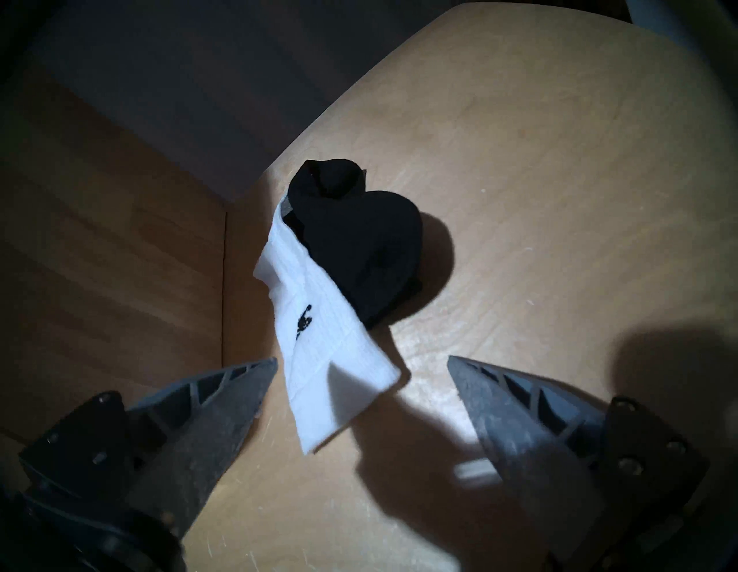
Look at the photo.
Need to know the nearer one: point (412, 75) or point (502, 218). Point (502, 218).
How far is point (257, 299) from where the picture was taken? 0.240 metres.
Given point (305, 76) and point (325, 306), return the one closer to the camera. Point (325, 306).
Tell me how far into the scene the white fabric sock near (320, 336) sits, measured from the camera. 0.154 metres.
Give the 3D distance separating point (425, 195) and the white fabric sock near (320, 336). 0.108 metres.
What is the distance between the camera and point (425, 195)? 0.175 metres.
